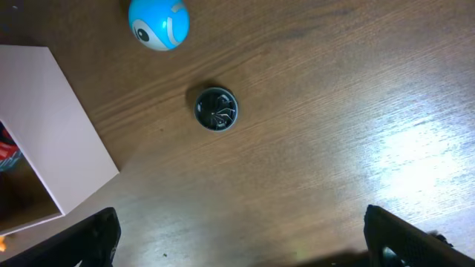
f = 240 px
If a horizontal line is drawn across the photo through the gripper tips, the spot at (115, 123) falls above it.
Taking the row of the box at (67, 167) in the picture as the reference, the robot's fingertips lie below it.
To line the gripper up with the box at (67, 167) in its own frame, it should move 189 millimetres to the left and 75 millimetres down.
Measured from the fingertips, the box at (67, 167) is 254 millimetres away.
